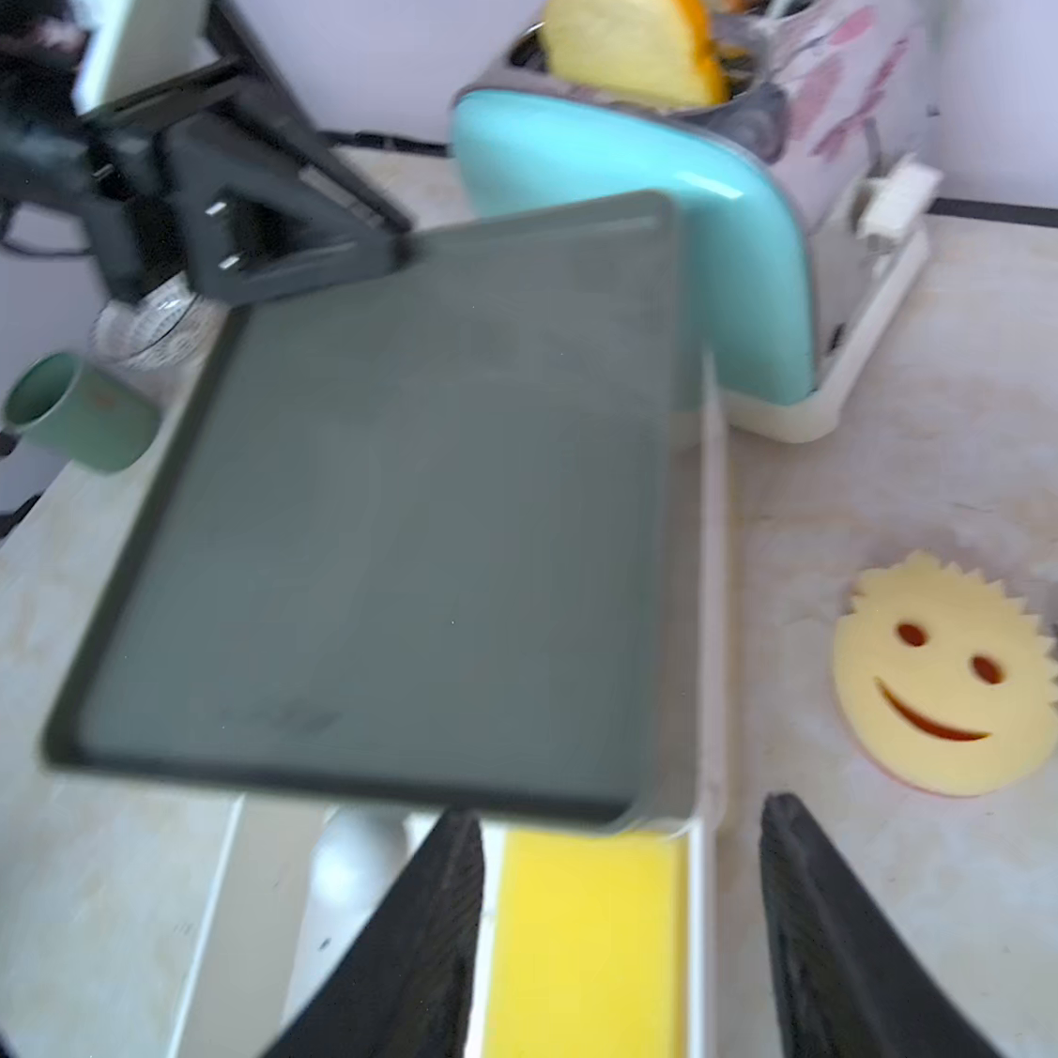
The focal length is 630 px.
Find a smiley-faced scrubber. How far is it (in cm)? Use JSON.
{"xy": [947, 679], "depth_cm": 30.4}
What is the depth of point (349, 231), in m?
0.255
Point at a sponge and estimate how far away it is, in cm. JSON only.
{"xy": [586, 937], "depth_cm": 23.3}
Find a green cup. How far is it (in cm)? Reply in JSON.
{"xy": [79, 413], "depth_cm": 54.1}
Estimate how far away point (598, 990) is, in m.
0.225
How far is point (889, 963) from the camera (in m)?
0.064
